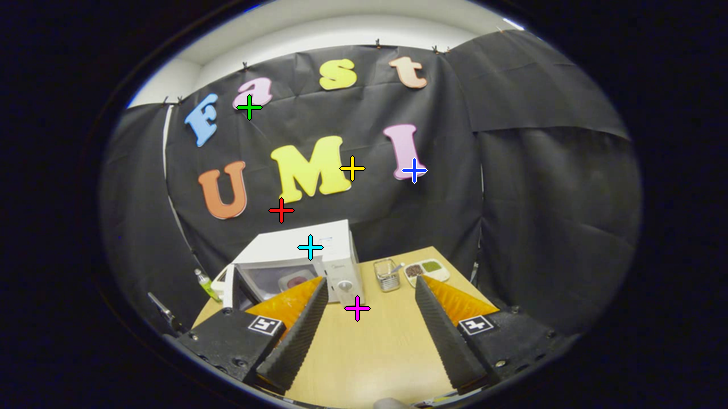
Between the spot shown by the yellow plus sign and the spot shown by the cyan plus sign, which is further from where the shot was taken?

the spot shown by the yellow plus sign

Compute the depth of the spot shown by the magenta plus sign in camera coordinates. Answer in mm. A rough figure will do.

roughly 546 mm

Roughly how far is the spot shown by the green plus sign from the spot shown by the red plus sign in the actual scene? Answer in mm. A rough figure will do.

roughly 676 mm

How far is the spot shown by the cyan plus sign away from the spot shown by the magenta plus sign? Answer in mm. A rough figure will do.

roughly 297 mm

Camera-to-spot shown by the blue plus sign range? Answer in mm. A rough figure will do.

roughly 863 mm

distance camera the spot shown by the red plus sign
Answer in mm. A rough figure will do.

roughly 847 mm

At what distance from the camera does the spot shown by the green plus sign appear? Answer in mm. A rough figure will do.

roughly 659 mm

